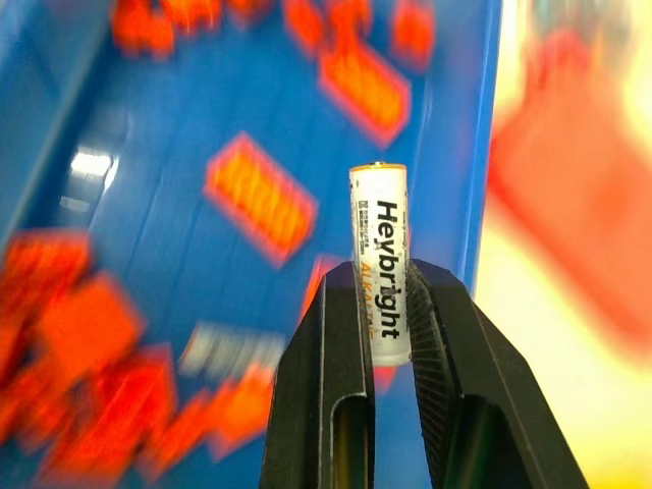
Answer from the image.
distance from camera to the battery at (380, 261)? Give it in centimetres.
It's 9.4 centimeters away.
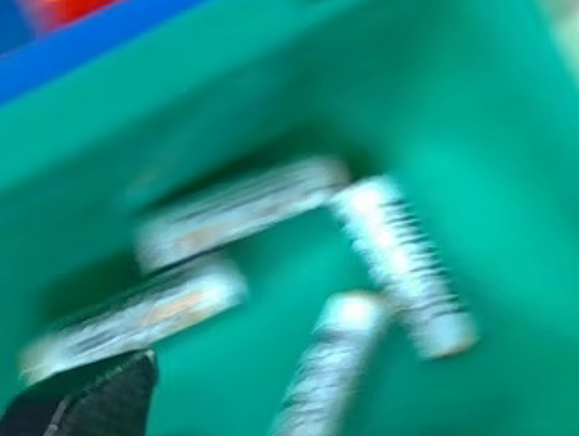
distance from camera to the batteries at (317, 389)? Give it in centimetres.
It's 18.5 centimeters away.
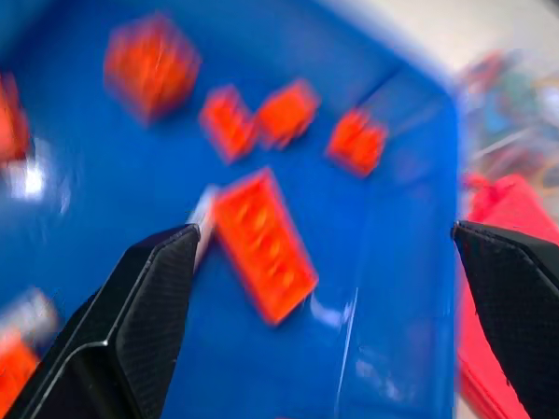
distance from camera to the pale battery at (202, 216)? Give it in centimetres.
It's 16.8 centimeters away.
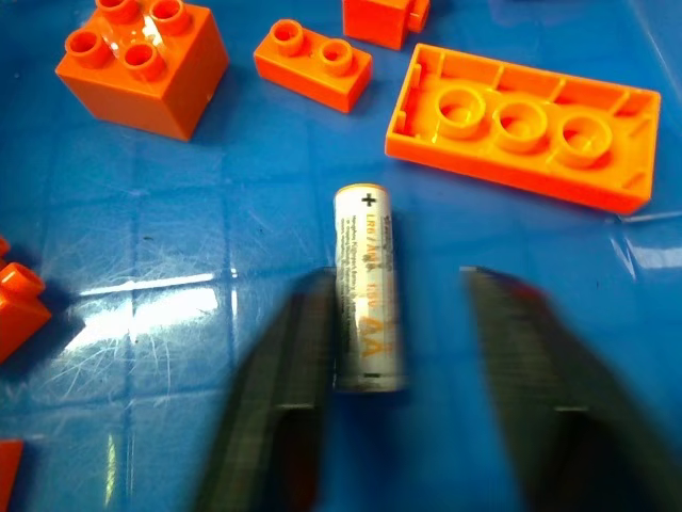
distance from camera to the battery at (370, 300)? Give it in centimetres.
It's 9.4 centimeters away.
